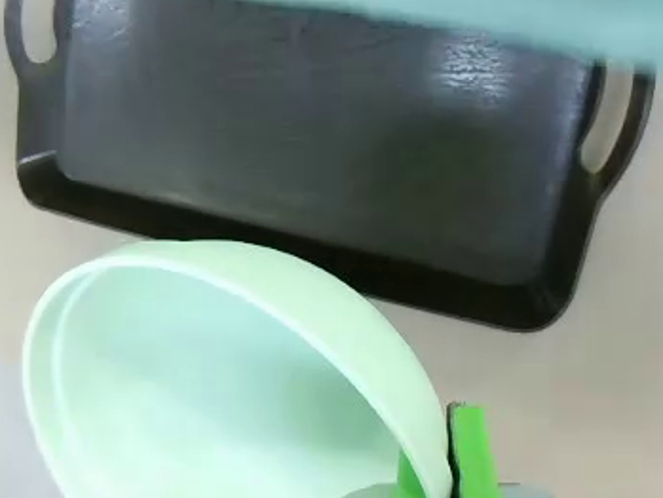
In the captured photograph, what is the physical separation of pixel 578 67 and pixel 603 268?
0.401 feet

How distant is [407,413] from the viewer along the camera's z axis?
121 mm

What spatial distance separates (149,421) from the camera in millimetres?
180

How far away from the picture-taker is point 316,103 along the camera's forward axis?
0.415 metres

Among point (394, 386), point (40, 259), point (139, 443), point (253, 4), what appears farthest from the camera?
point (40, 259)

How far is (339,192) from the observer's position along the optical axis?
42.6 cm

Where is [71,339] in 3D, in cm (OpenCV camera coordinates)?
(-6.7, 2.2, 16.6)

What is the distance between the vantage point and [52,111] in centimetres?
47.0

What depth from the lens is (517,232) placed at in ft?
1.311

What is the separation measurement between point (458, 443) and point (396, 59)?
0.994ft

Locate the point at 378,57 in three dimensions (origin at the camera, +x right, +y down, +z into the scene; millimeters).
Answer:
(26, -112, 396)

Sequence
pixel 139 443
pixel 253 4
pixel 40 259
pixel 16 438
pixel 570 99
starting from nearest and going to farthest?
pixel 139 443 → pixel 570 99 → pixel 253 4 → pixel 40 259 → pixel 16 438

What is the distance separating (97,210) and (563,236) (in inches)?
12.20

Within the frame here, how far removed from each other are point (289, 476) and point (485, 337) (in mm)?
272

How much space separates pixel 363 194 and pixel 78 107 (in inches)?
8.59

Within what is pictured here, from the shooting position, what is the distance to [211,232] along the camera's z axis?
1.478 feet

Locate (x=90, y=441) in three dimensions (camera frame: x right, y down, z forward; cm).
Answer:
(-6.7, 5.2, 17.7)

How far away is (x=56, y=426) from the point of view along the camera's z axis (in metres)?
0.172

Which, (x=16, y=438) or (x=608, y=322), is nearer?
(x=608, y=322)

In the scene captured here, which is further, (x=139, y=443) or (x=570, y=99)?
(x=570, y=99)

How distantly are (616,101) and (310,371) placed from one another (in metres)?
0.283

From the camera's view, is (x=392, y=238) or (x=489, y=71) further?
(x=392, y=238)

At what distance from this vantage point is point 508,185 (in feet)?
1.291
